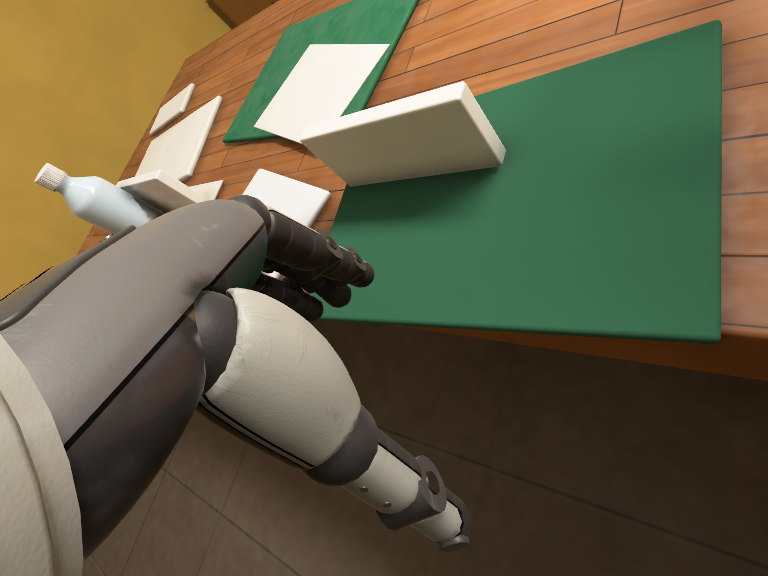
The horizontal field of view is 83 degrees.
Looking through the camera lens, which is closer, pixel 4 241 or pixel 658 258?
pixel 658 258

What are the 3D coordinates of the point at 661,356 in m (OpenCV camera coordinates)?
(0.299, 0.074, 0.464)

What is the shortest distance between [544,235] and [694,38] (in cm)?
24.7

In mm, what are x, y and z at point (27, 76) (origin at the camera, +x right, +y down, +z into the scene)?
(-1912, -1134, 2312)

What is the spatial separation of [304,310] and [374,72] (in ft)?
2.439

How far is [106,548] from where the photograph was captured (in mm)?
2026

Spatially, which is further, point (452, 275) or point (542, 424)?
point (542, 424)

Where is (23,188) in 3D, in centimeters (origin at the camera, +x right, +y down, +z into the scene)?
(-194.5, -53.7, 232.6)

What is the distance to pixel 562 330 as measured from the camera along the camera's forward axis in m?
0.395

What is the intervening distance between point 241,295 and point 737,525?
3.713ft

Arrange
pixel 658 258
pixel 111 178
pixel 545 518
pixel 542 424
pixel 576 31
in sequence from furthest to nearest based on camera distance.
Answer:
pixel 111 178 > pixel 542 424 > pixel 545 518 > pixel 576 31 > pixel 658 258

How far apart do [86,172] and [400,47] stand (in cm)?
249.2

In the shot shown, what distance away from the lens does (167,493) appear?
192.3 centimetres

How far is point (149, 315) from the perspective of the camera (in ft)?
0.207

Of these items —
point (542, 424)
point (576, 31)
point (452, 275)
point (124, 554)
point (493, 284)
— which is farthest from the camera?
point (124, 554)

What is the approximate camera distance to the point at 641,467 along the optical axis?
958 mm

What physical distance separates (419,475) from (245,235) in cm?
7.1

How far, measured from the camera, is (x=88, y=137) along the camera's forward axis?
8.320 feet

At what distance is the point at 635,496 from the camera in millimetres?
943

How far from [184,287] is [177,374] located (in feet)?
0.052

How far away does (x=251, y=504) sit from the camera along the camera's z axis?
159.9cm

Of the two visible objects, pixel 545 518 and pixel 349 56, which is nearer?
pixel 349 56

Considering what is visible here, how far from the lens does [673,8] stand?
0.491m
